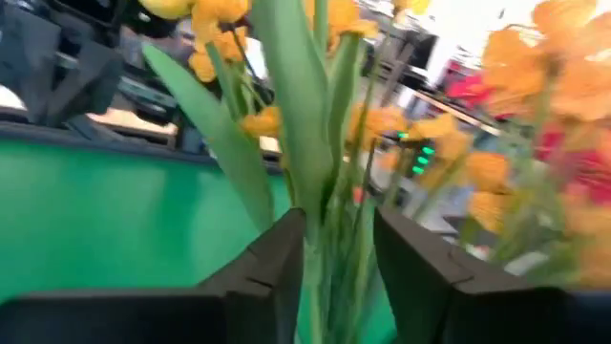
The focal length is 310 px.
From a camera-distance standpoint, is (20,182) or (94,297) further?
(20,182)

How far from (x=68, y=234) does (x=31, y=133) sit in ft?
0.732

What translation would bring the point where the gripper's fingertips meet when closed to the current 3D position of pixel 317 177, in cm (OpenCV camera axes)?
(-0.5, -1.6, 1.5)

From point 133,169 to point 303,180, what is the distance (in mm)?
420

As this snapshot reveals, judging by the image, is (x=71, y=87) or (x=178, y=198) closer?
(x=71, y=87)

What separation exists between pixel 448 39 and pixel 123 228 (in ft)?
14.551

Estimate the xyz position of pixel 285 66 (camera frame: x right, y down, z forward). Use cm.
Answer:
(-0.7, -3.8, 11.2)

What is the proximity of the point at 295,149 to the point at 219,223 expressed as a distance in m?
0.322

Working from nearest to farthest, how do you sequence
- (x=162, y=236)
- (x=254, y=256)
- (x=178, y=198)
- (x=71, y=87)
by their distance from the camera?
(x=254, y=256) → (x=71, y=87) → (x=162, y=236) → (x=178, y=198)

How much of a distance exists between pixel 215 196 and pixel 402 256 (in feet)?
1.380

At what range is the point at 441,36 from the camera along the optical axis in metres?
3.885

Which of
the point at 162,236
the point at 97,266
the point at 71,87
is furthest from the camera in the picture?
the point at 162,236

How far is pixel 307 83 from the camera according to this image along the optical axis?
0.115m

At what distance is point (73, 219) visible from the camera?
1.103 feet

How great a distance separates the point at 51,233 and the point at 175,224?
0.121m

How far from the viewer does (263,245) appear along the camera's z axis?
2.92 inches

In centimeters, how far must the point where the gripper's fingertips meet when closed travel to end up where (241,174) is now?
5.1

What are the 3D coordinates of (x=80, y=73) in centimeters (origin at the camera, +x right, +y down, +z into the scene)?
(-15.4, -6.8, 21.0)

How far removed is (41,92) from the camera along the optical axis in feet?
0.654

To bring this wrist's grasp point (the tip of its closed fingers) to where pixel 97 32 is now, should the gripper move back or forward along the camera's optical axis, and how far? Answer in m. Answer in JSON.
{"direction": "forward", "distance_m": 0.128}

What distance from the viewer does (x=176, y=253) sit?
1.120ft

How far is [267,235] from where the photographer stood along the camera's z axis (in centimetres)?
8.0

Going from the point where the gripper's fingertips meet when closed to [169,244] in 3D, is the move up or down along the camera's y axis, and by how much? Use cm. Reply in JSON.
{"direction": "down", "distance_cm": 6.5}

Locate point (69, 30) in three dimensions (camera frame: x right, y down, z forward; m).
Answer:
(-0.170, -0.102, 0.220)

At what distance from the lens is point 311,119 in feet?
0.390

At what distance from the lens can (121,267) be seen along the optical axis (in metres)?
0.304

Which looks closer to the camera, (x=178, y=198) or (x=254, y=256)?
(x=254, y=256)
